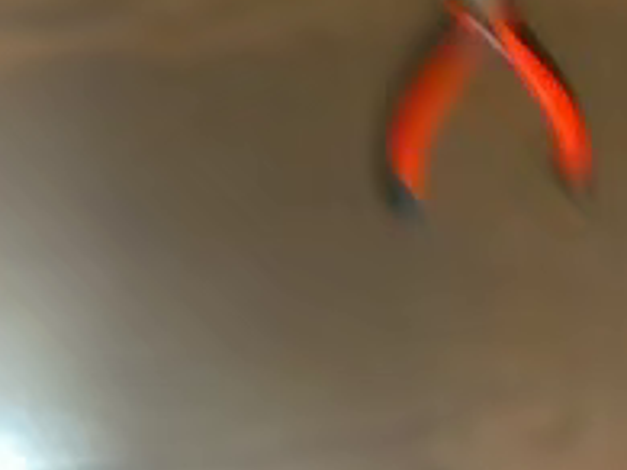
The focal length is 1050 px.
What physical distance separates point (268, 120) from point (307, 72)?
0.023 m

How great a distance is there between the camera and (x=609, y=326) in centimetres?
44.5

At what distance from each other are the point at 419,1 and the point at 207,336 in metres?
0.152

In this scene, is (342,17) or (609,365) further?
(609,365)

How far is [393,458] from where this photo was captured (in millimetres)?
438

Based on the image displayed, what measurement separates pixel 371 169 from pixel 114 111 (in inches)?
3.99

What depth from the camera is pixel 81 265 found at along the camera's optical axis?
1.291ft

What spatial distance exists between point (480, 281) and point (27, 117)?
0.188 m

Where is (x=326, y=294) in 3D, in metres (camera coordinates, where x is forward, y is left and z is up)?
(0.417, -0.003, -0.022)

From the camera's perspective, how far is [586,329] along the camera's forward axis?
1.455 ft

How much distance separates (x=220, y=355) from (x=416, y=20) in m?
0.149

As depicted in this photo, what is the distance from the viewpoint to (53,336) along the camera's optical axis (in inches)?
15.65

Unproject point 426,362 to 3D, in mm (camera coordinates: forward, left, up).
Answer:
(432, -42, -49)

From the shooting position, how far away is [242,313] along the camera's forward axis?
41.1cm

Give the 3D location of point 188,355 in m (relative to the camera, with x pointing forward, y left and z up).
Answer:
(0.411, 0.050, -0.046)

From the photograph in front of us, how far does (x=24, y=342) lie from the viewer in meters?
0.396

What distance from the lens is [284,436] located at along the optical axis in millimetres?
426

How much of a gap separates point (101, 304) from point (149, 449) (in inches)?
2.42

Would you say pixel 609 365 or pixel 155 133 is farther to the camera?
pixel 609 365

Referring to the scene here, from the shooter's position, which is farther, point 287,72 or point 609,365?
point 609,365

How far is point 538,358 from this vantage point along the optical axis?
1.450ft
